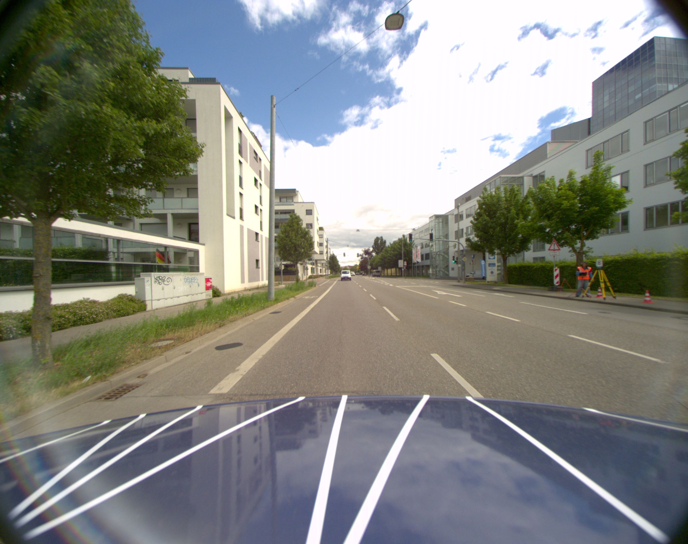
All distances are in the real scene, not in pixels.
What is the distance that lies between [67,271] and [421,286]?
22465mm

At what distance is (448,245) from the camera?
154ft

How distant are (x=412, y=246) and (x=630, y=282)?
54.1 meters

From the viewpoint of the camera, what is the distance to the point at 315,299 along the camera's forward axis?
15577 mm

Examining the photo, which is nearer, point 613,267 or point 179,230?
point 613,267

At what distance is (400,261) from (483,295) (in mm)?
52672

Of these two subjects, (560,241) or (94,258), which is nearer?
(94,258)

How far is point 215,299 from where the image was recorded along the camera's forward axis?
50.8 ft

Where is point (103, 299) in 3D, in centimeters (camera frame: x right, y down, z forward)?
(-1024, 104, 1025)

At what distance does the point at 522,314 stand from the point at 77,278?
17958 mm

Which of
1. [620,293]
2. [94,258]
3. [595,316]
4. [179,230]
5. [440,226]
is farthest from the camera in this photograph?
[440,226]

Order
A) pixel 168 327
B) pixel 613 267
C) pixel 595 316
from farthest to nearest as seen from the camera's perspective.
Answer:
pixel 613 267 → pixel 595 316 → pixel 168 327

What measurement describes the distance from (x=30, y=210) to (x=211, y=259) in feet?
50.4

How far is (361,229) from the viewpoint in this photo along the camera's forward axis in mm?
32271

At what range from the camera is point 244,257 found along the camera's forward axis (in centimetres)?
2185

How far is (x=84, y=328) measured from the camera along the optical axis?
7622 mm

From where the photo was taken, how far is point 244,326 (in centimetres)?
774

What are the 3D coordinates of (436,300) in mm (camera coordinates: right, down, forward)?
(4621, 1296, 12275)

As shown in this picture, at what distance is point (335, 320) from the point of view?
8437 mm

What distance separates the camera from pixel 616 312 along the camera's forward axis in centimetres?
884

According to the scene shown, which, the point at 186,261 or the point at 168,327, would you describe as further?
the point at 186,261

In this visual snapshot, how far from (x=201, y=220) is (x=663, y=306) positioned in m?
27.7

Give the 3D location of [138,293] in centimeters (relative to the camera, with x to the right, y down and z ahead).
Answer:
(-878, 79, 1024)
